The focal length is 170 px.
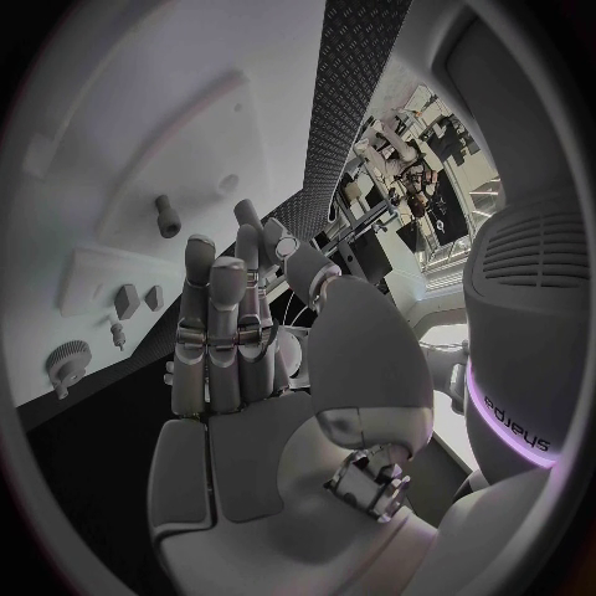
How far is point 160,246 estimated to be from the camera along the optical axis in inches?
4.21

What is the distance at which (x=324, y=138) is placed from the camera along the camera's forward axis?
0.15 m

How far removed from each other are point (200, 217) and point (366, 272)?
1.22 metres

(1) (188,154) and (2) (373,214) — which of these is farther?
(2) (373,214)

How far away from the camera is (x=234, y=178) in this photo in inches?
4.30

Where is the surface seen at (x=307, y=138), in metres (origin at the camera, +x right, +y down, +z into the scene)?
(0.013, -0.119, 0.129)

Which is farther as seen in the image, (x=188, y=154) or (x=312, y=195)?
(x=312, y=195)

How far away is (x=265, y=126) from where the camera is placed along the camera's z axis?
0.09m

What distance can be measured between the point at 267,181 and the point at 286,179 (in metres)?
0.03

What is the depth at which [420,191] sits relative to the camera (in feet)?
6.01

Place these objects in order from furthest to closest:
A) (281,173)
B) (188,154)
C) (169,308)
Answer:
(169,308) → (281,173) → (188,154)

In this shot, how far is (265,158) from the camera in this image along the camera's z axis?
11.6cm

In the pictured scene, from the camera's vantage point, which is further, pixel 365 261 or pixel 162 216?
pixel 365 261

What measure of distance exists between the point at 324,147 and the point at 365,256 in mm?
1126

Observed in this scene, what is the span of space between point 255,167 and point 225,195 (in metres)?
0.03

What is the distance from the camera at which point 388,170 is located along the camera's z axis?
172.2 cm

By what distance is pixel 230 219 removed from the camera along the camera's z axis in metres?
0.16

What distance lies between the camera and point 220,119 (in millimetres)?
64

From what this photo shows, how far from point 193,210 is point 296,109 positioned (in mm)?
98

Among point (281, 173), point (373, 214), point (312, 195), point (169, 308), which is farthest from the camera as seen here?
point (373, 214)

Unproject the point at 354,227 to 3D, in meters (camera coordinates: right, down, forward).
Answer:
(0.426, -0.386, 1.084)

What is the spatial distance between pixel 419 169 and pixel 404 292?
2.11 metres

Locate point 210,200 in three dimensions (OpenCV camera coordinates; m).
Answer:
(-0.065, -0.060, 0.111)
